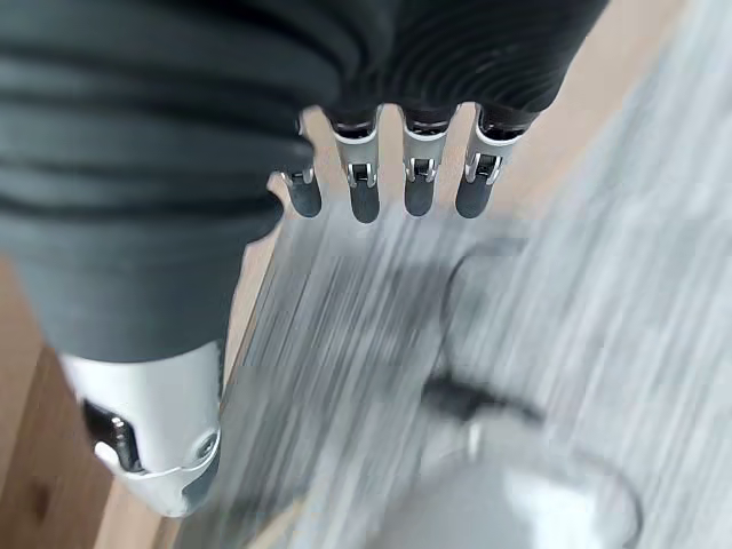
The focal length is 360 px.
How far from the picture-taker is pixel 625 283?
0.551 metres

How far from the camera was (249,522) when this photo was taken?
2.169 ft

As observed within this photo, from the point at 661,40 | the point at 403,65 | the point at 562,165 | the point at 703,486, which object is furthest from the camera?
the point at 703,486

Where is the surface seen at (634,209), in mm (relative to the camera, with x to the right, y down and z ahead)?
(435, -124, 552)

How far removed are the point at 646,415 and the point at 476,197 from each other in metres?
0.580

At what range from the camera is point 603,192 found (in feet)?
1.837

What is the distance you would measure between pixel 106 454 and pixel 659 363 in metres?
0.695

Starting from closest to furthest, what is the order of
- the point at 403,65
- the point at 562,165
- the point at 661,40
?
1. the point at 403,65
2. the point at 661,40
3. the point at 562,165

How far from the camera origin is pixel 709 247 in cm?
52.8

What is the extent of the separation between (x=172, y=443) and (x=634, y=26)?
0.965 feet

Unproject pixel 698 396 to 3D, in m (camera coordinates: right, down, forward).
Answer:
(0.510, 0.155, 0.523)

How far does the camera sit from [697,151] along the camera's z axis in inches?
20.97

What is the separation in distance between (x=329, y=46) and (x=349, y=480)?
67.8 centimetres

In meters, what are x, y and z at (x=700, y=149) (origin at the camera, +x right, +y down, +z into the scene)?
(0.524, -0.211, 0.531)

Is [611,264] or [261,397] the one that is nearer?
[611,264]

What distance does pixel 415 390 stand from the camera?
607 mm

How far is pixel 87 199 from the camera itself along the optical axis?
0.141 ft

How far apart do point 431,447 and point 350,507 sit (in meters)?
0.177

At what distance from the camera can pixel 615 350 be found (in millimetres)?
549

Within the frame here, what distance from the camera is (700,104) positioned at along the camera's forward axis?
0.531 meters

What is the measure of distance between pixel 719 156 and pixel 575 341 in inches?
13.50

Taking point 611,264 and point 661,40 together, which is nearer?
point 661,40
